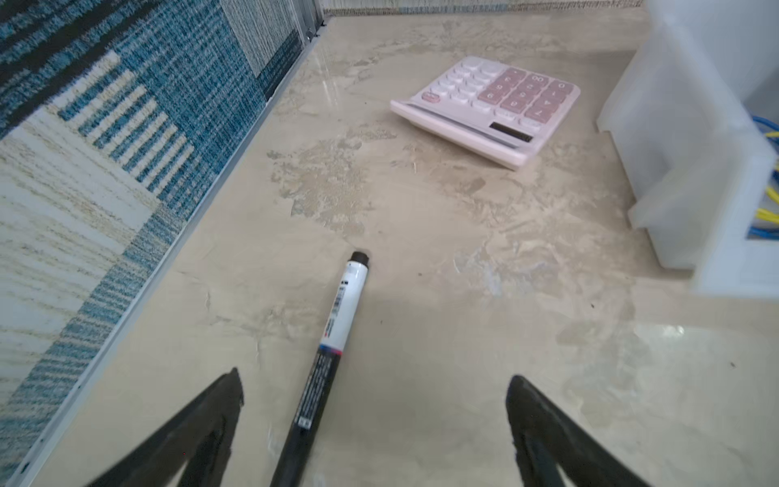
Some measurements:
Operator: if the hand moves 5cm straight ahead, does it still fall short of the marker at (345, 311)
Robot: yes
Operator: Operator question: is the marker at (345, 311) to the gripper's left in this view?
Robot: yes
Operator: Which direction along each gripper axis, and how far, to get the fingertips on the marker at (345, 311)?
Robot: 1.7cm to the left; 3.5cm down; 7.9cm forward
